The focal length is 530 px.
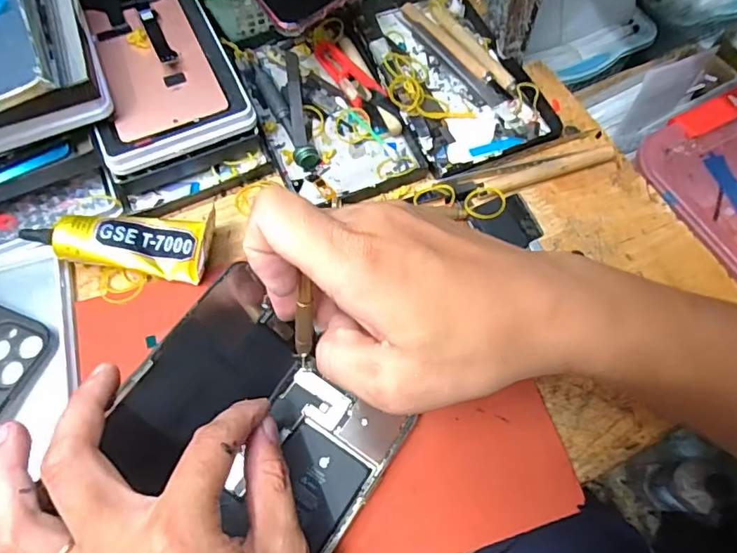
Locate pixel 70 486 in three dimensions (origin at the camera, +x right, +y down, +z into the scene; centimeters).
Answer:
(-11.4, 8.0, 20.9)

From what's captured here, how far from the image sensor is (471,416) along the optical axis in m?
0.31

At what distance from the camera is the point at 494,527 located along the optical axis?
0.931ft

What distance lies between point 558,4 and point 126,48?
427mm

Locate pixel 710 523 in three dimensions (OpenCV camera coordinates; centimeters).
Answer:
(49.1, 35.3, 75.4)

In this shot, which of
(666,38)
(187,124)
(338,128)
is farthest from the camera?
(666,38)

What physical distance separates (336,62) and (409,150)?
0.09m

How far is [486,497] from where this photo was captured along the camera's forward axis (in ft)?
0.95

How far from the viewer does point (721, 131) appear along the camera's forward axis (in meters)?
0.43

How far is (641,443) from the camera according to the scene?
30.2cm

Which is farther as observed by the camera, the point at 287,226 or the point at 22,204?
the point at 22,204

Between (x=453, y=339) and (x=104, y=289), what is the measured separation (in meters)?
0.25

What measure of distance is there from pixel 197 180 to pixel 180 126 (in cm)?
4.5

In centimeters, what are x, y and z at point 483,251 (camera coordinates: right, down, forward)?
(4.7, -1.0, 21.8)

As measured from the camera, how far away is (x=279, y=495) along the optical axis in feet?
0.81

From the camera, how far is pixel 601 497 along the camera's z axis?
2.699 ft

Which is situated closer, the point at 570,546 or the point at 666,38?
the point at 570,546

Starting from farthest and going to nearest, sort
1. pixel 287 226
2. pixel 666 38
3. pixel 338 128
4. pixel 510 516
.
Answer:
1. pixel 666 38
2. pixel 338 128
3. pixel 510 516
4. pixel 287 226

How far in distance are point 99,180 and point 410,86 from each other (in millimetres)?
231

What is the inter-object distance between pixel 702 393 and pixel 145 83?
1.198ft

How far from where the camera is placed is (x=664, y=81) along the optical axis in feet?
1.46

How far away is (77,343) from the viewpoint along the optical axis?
331 millimetres

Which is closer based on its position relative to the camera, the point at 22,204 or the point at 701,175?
the point at 22,204
